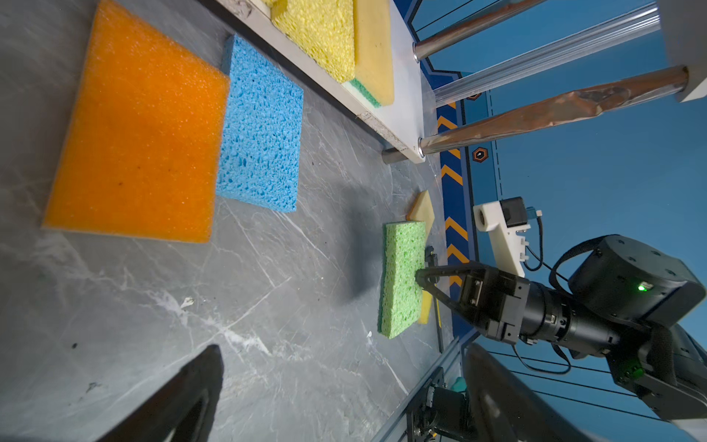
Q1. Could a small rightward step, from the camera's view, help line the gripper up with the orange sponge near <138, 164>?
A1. no

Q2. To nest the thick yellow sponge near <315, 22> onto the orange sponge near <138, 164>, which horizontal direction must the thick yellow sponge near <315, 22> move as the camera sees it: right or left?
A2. left

